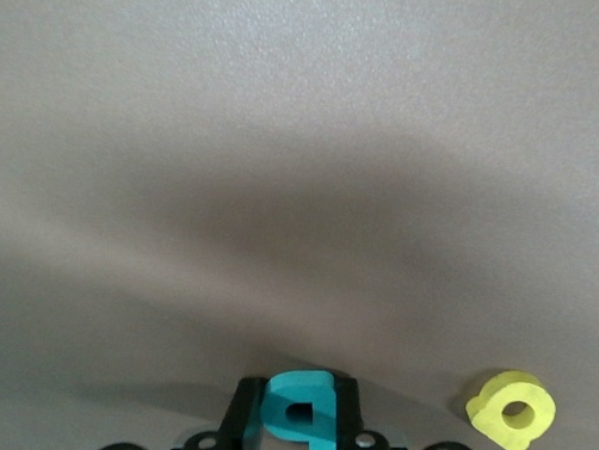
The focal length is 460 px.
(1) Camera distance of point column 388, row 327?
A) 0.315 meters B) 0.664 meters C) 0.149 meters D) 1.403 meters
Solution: C
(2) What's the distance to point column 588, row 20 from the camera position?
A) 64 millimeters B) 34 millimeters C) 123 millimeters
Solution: C
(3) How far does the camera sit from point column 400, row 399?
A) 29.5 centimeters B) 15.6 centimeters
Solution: B
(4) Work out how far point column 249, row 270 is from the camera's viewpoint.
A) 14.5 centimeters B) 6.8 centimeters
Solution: A
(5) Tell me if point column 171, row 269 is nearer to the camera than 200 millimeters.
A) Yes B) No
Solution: A
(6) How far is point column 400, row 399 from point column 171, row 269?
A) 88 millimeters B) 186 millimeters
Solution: A
